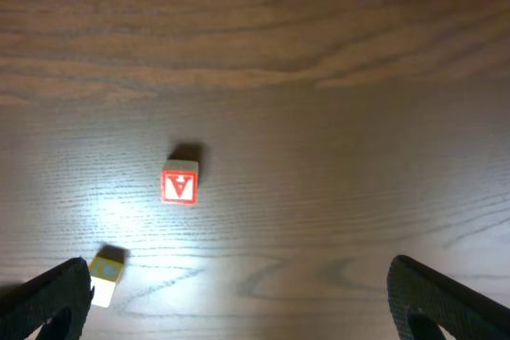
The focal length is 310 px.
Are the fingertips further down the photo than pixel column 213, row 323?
no
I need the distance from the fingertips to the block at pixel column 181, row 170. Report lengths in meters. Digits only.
0.171
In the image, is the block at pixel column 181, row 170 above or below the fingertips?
above
